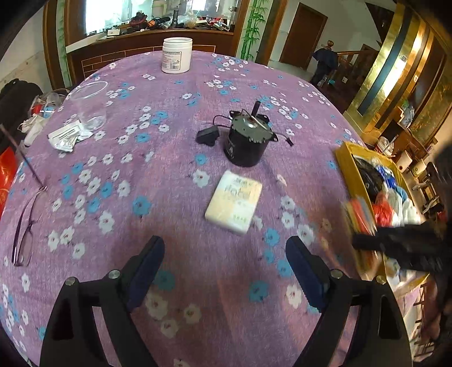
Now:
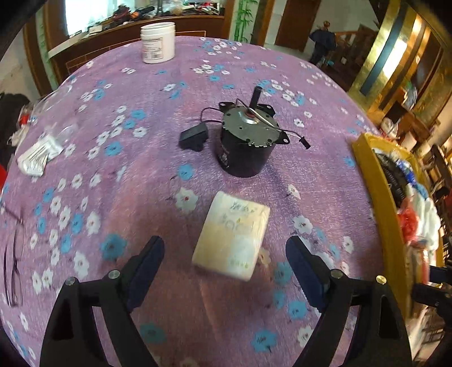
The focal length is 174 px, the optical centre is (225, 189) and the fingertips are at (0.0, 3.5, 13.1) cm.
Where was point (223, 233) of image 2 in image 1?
[228, 196]
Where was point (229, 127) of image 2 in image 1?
[236, 127]
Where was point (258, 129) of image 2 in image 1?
[257, 131]
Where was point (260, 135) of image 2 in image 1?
[258, 135]
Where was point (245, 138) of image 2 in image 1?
[246, 135]
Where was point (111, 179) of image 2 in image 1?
[141, 159]
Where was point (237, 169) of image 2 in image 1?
[239, 160]
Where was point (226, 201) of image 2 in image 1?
[231, 177]
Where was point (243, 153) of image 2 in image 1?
[245, 147]
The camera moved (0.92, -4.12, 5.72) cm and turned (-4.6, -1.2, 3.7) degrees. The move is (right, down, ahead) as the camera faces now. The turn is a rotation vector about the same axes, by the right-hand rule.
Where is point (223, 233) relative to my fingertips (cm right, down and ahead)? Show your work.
In image 1: (228, 196)
Lens distortion: small
With the camera's turn undone = (228, 196) rotated by (4.6, 1.2, -3.7) degrees = (232, 182)
Disparity in y = 182 - 233 = -51 px
Pixels from centre = 182 - 189 = -7 px
Depth = (focal length * move down - pixels from centre * move ahead) / disparity = (174 * (-4.12) - (-7) * 5.72) / (-51) = (-716.88 - (-40.04)) / (-51) = -676.84 / (-51) = 13.3 cm
Right of the camera = (x - centre x) * depth / focal length = (223 - 225) * 13.3 / 174 = -0.2 cm
Down from the camera = (y - centre y) * depth / focal length = (233 - 189) * 13.3 / 174 = 3.4 cm
Offset = (right, down, depth) - fingertips = (-0.2, 3.4, 13.3) - (0.0, 3.5, 13.1) = (-0.2, -0.1, 0.2) cm
Between the fingers? yes
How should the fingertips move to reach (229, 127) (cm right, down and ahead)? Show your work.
In image 1: (236, 127)
Lens distortion: small
With the camera's turn undone = (236, 127) rotated by (4.6, 1.2, -3.7) degrees = (235, 110)
Disparity in y = 110 - 127 = -17 px
Pixels from centre = 110 - 189 = -79 px
Depth = (focal length * move down - pixels from centre * move ahead) / disparity = (174 * (-4.12) - (-79) * 5.72) / (-17) = (-716.88 - (-451.88)) / (-17) = -265 / (-17) = 15.6 cm
Right of the camera ~ 0.4 cm
Down from the camera ~ -5.9 cm
Offset = (right, down, depth) - fingertips = (0.4, -5.9, 15.6) - (0.0, 3.5, 13.1) = (0.4, -9.4, 2.5) cm
Between the fingers? no
